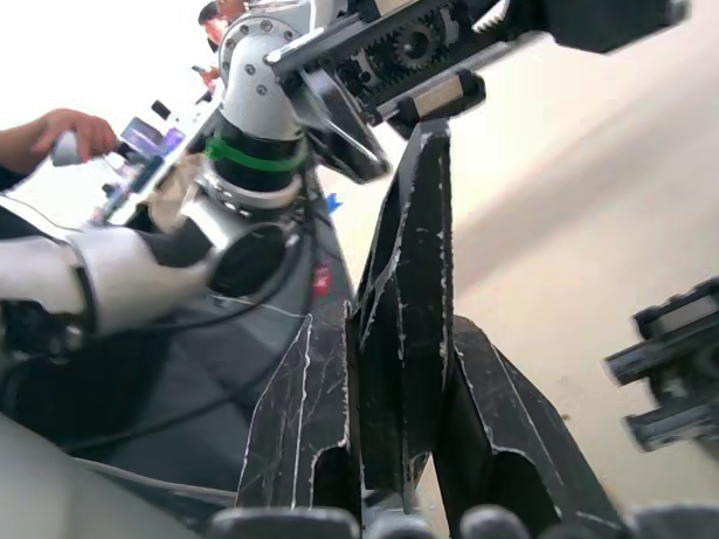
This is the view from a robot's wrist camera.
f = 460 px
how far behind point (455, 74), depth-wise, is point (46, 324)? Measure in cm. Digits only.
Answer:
11.3
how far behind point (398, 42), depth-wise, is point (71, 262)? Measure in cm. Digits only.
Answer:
12.7
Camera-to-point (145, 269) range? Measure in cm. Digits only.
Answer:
29.3
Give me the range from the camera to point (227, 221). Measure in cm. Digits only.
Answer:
30.1
